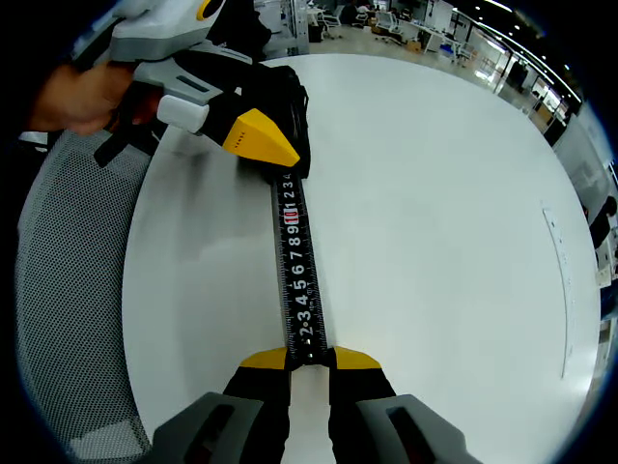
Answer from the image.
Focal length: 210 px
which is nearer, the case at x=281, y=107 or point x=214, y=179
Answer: the case at x=281, y=107
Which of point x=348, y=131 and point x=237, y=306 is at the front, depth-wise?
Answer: point x=237, y=306
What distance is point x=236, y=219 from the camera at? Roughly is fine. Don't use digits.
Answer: sixteen centimetres
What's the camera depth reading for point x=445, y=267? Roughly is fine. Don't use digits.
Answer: fourteen centimetres
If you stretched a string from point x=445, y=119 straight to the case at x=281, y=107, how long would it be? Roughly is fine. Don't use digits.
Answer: twenty-three centimetres
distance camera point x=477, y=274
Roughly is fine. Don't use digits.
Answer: thirteen centimetres
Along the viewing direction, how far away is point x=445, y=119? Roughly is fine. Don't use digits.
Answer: twenty centimetres
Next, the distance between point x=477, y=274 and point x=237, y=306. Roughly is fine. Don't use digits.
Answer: twenty centimetres
